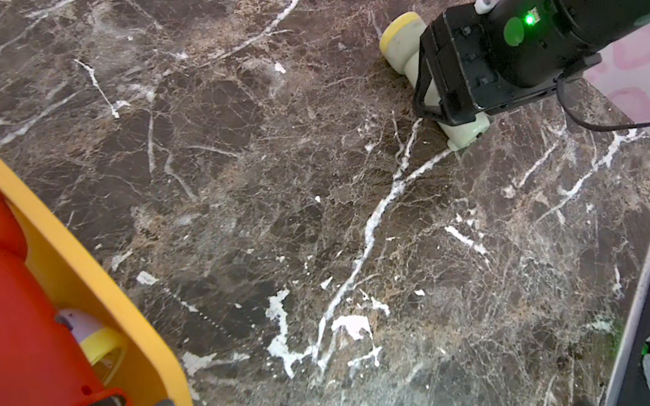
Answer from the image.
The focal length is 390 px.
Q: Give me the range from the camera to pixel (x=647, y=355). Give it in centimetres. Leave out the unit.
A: 27.8
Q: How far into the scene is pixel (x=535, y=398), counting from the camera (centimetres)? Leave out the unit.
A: 26.5
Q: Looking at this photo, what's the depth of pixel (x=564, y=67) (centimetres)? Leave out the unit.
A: 21.9
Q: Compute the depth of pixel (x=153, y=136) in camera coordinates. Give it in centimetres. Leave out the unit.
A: 29.0
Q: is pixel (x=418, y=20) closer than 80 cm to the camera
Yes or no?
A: yes
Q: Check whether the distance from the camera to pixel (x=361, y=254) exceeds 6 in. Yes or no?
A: yes
